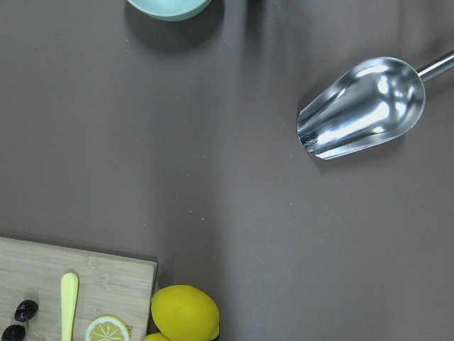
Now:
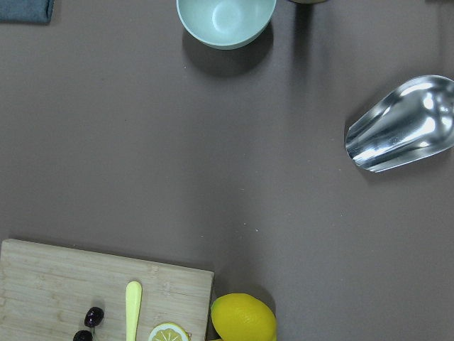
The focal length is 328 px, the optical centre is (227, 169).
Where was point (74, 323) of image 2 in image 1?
[5, 317]
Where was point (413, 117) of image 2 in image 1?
[367, 101]
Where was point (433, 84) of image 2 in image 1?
[388, 67]
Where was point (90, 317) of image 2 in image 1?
[21, 312]
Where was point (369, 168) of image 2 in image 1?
[321, 154]
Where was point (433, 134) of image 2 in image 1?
[386, 120]
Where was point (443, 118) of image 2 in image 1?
[397, 104]
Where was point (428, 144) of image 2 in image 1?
[382, 130]
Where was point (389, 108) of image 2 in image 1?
[344, 90]
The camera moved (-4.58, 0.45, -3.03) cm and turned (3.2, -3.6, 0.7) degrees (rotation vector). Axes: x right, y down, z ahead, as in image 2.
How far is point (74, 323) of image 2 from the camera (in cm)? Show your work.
Match in image 1: (5, 317)
Lens distortion: small
With the camera's turn undone = (5, 317) rotated by (-3.2, 3.6, -0.7) degrees = (30, 336)
Parallax in x = 30 - 74 = -44 px
Pixels from centre = 30 - 227 = -197 px
Depth = (focal length * move right - pixels from centre * move ahead) / parallax = (328 * (-4.58) - (-197) * (-3.03)) / (-44) = (-1502.24 - 596.91) / (-44) = -2099.15 / (-44) = 47.7 cm
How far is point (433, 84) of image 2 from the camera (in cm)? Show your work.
Match in image 1: (388, 67)
Lens distortion: small
With the camera's turn undone = (388, 67) rotated by (-3.2, 3.6, -0.7) degrees = (410, 82)
Parallax in x = 410 - 433 = -23 px
Pixels from centre = 410 - 227 = 183 px
Depth = (focal length * move right - pixels from centre * move ahead) / parallax = (328 * (-4.58) - 183 * (-3.03)) / (-23) = (-1502.24 - (-554.49)) / (-23) = -947.75 / (-23) = 41.2 cm
